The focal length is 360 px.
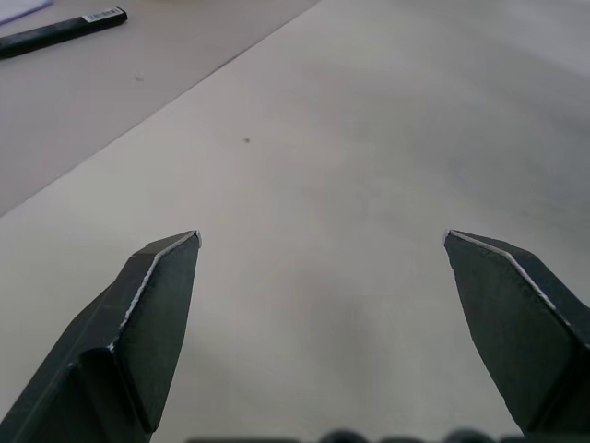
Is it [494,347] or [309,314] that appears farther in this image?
[309,314]

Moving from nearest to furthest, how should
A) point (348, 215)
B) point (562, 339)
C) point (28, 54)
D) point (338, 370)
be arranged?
point (562, 339)
point (338, 370)
point (348, 215)
point (28, 54)

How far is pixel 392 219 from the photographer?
0.179 m

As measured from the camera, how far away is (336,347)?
0.137 m

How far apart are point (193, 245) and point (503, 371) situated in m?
0.077

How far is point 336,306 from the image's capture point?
0.488 ft

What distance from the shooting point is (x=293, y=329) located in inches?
5.52

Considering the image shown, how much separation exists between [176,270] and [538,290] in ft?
0.240

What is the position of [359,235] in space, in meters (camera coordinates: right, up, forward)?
(0.031, -0.007, 0.172)

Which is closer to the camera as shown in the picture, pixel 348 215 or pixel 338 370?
pixel 338 370

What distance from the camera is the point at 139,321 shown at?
0.064 m

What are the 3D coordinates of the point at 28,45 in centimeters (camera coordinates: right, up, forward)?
(-19.6, 12.8, 26.2)

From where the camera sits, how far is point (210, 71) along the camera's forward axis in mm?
259

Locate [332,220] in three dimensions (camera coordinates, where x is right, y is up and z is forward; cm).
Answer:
(1.8, 0.0, 17.8)

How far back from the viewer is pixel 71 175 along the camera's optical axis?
0.193 metres

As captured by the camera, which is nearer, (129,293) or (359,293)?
(129,293)

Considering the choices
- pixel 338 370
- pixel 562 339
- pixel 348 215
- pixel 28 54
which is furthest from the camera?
pixel 28 54

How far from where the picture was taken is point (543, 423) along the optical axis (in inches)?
2.55

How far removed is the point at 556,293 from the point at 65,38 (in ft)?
1.126

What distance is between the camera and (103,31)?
28.9cm

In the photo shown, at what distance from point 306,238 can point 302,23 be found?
220 millimetres

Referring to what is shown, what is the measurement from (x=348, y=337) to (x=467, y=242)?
0.223ft

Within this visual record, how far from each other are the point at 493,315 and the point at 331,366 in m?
0.069
